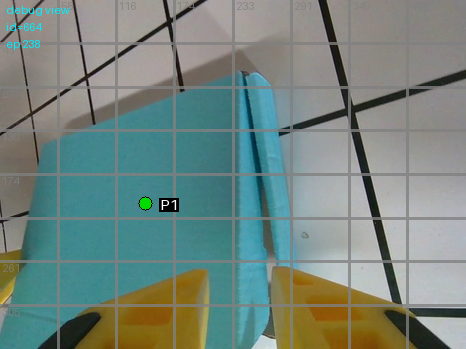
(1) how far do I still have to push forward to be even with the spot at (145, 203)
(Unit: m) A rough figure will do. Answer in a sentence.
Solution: The remaining forward travel before the fingers are even with the spot at (145, 203) is 0.07 metres.
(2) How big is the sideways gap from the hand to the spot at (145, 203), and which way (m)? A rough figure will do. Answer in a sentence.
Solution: I need to move sideways to line up with the spot at (145, 203), and the move is 0.05 metres left.
